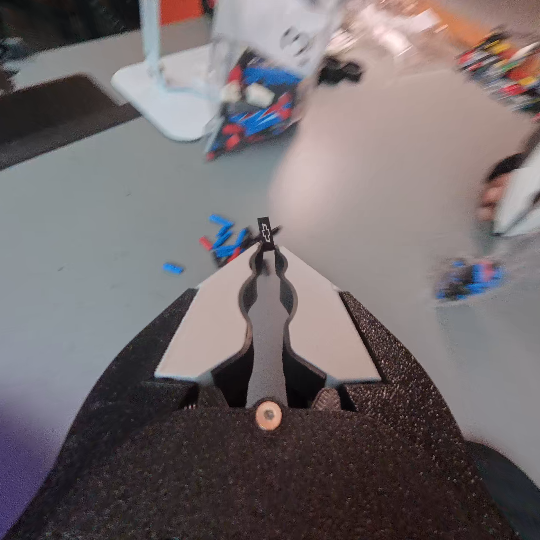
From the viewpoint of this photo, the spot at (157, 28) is 24.0 cm away.
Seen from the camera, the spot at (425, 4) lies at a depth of 50.7 cm.
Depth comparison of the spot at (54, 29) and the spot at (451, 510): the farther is the spot at (54, 29).
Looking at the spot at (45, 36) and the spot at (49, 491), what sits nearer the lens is the spot at (49, 491).
